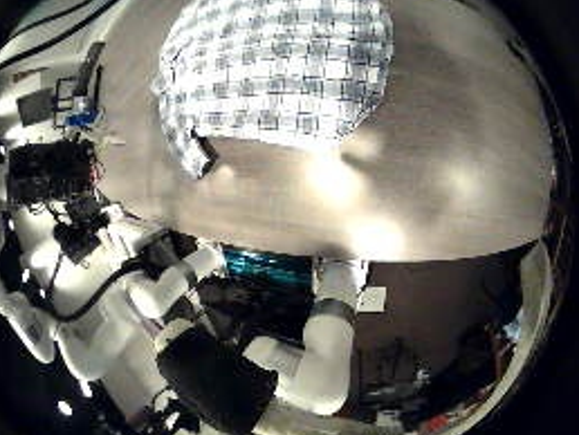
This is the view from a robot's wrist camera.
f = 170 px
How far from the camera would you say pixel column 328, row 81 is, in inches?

roughly 8.3 in

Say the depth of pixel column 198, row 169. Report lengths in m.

roughly 0.324 m

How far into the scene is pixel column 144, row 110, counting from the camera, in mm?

roughly 360 mm

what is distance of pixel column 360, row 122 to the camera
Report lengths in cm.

roughly 22.8 cm

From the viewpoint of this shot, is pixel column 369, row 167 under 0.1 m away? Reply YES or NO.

NO

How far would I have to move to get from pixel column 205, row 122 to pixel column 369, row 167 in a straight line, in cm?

roughly 32.4 cm

